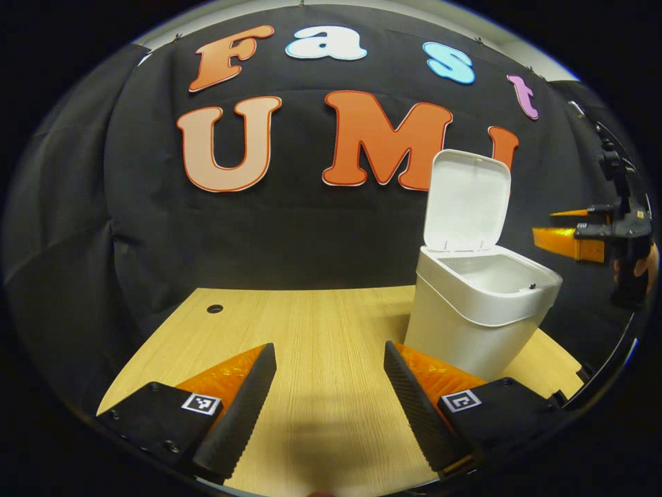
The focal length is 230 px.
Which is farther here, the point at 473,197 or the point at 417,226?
the point at 417,226

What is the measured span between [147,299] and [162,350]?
0.20m

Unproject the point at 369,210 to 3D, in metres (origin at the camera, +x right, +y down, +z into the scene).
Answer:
(0.108, -0.123, 0.608)

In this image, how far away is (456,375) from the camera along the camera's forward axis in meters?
0.09

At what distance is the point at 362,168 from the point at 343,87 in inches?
10.49

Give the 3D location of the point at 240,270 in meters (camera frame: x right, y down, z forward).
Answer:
(-0.284, 0.079, 0.647)

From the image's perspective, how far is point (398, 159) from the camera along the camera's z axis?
53.5 cm

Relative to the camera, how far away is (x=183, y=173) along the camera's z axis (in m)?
0.47

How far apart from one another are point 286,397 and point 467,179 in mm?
548

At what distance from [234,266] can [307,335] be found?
330 mm

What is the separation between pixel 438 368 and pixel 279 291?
66.9 cm

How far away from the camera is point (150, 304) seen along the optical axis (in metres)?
0.49

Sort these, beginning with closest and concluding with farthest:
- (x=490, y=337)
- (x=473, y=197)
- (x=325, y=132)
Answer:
(x=490, y=337)
(x=473, y=197)
(x=325, y=132)

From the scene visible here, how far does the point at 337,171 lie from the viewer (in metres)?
0.54

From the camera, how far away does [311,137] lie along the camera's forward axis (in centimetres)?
48.3

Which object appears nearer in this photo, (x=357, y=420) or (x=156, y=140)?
(x=357, y=420)

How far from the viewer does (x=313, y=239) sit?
0.63 metres

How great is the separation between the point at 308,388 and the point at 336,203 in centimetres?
51.0

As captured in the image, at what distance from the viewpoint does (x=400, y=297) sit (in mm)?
711

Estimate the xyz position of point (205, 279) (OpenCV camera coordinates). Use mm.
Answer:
(-412, 112, 633)

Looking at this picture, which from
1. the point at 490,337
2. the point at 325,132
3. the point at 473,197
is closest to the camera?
the point at 490,337

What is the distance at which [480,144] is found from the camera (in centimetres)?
49.6
